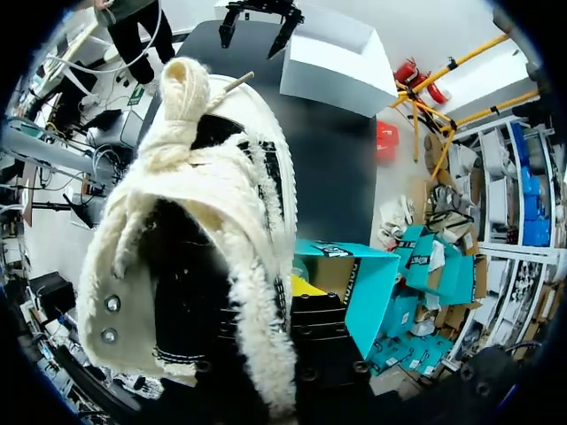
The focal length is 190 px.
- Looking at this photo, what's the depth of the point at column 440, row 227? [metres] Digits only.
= 1.184
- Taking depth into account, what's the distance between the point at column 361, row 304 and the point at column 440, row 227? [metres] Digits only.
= 1.380
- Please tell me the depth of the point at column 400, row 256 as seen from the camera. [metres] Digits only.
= 1.127
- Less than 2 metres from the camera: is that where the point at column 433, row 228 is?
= yes
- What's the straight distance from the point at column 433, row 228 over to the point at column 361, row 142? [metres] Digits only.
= 1.355
